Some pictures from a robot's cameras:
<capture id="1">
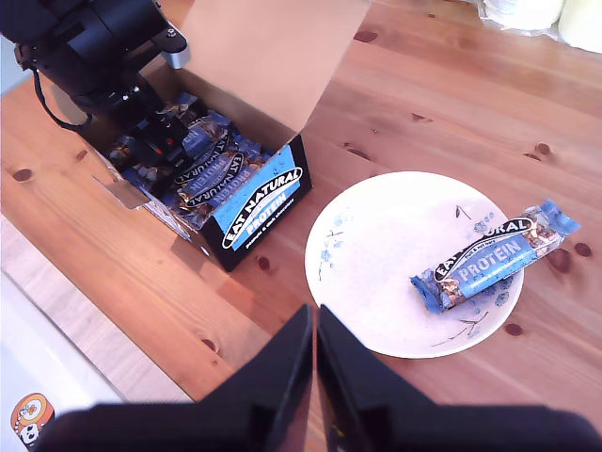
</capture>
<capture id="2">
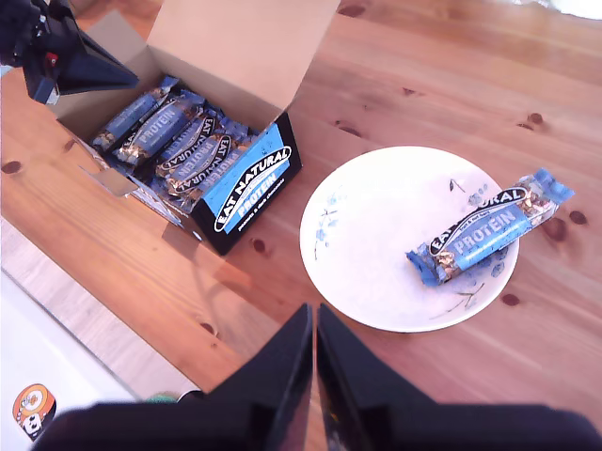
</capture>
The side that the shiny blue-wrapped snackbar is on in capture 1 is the right.
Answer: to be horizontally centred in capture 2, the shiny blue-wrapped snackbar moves left.
